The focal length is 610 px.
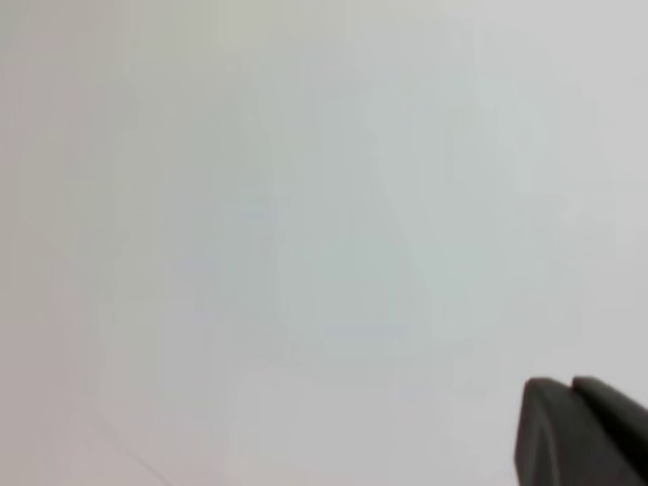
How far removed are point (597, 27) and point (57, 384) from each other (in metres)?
0.626

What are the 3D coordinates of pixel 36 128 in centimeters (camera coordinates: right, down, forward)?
(-27.8, -13.4, 62.6)

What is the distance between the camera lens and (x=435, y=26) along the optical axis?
22.48 inches

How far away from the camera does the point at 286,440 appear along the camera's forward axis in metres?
0.622

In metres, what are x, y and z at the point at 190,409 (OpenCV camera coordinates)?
(-0.125, 0.152, 0.630)

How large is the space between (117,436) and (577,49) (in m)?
0.582

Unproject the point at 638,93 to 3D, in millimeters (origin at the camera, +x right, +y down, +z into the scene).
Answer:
(291, -150, 556)

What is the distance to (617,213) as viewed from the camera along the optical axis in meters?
0.567

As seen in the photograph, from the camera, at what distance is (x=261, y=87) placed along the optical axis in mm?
595

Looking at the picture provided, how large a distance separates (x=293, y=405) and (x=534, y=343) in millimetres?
241

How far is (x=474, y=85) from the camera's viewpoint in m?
0.572

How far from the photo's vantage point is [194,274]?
619mm

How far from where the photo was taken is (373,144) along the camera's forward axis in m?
0.587

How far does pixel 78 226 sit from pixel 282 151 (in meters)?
0.223

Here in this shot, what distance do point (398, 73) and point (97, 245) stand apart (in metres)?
0.342

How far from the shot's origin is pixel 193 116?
605mm

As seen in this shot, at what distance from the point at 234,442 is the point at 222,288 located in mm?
159

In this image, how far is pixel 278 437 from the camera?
623mm
